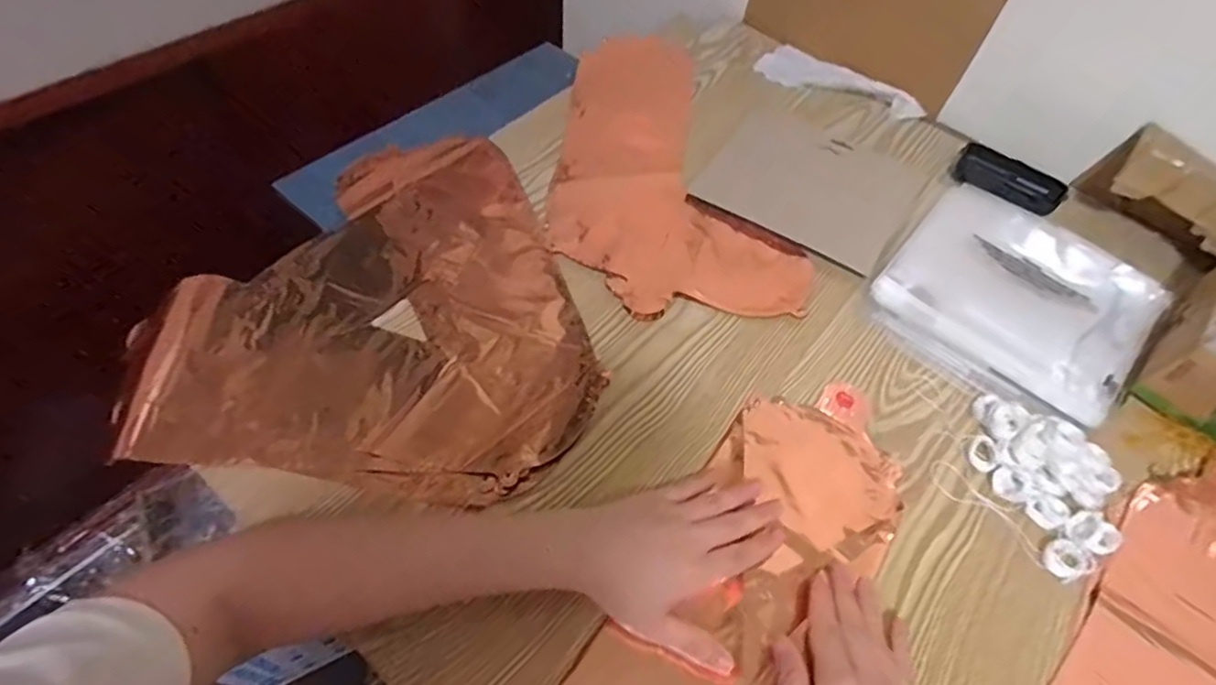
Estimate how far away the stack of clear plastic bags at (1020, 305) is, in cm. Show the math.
Opposite edges: (906, 239), (1137, 359)
Real size ≈ 24.2 cm
Apparent size = √((1137 − 906)² + (359 − 239)²) = 260 px
Focal length ≈ 620 px
Depth = focal length × real size / apparent size = 620 × 24.2 / 260 = 57.7 cm
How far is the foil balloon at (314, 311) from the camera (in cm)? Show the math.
Opposite edges: (127, 380), (608, 380)
Real size ≈ 41.3 cm
Apparent size = 608 − 127 = 481 px
Depth = focal length × real size / apparent size = 620 × 41.3 / 481 = 53.2 cm
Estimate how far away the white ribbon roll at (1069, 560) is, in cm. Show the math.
Opposite edges: (1044, 546), (1090, 574)
Real size ≈ 3.7 cm
Apparent size = √((1090 − 1044)² + (574 − 546)²) = 54 px
Depth = focal length × real size / apparent size = 620 × 3.7 / 54 = 42.5 cm
